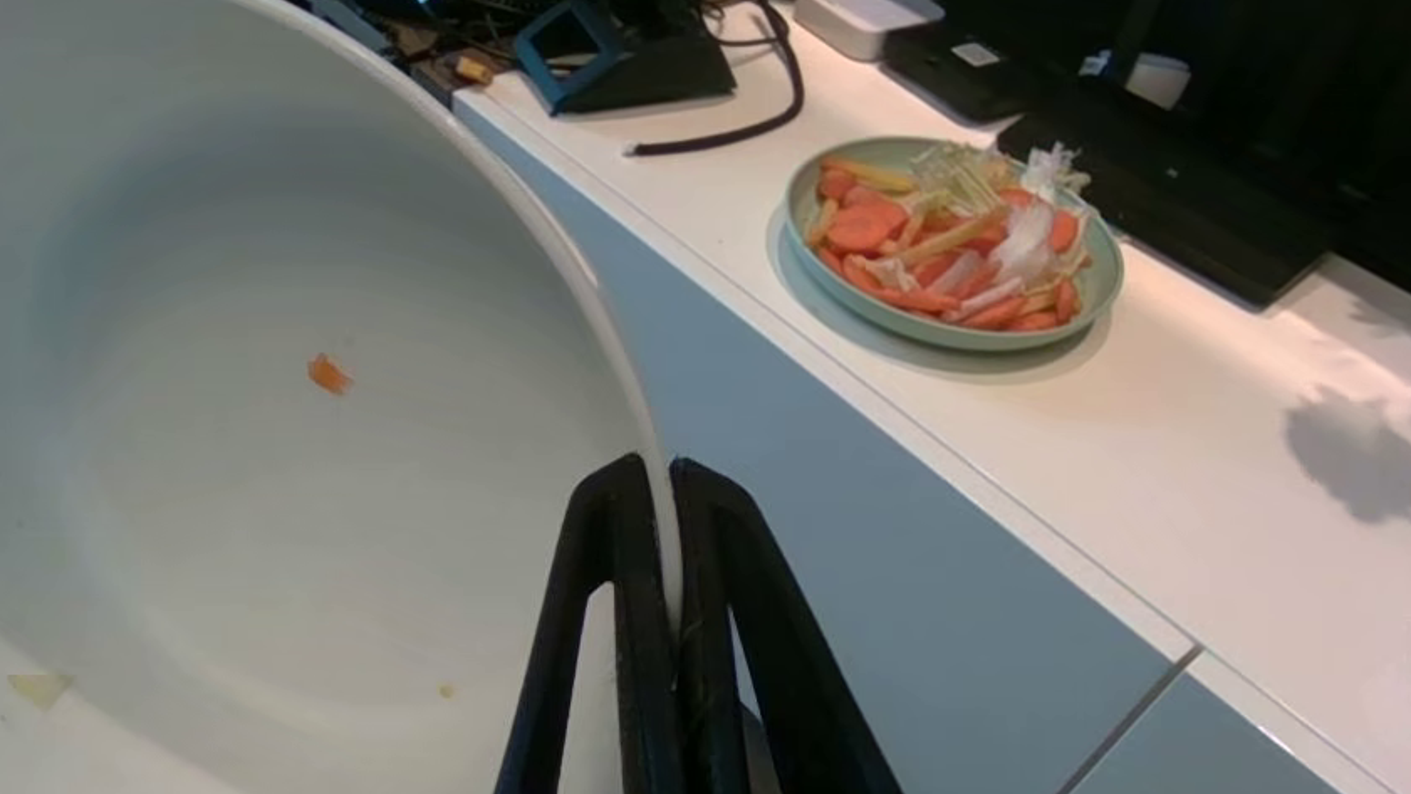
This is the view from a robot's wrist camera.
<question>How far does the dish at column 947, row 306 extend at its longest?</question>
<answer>about 0.194 m</answer>
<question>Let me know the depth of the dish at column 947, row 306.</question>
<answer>about 0.582 m</answer>
